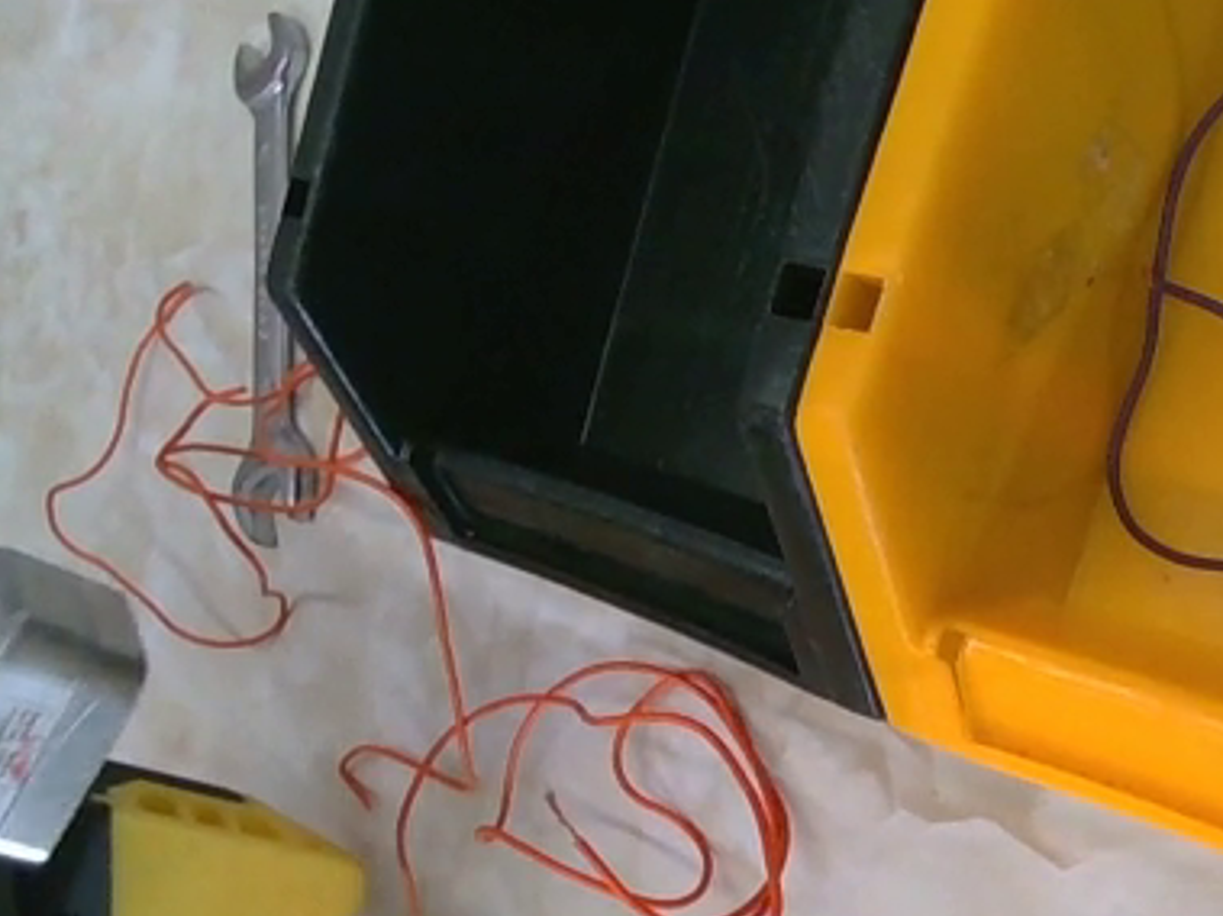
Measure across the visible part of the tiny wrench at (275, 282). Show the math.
Actual span ≈ 15.1 cm
Edge pixels: (275, 14), (275, 543)
Apparent span = 543 - 14 = 529 px
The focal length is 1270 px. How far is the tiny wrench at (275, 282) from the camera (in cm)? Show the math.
Depth = focal length · actual span / apparent span = 1270 · 15.1 / 529 = 36.3 cm
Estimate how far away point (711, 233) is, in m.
0.268
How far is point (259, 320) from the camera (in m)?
0.354
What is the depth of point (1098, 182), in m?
0.178
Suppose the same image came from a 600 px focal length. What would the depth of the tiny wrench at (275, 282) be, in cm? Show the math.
Depth = focal length · actual span / apparent span = 600 · 15.1 / 529 = 17.1 cm
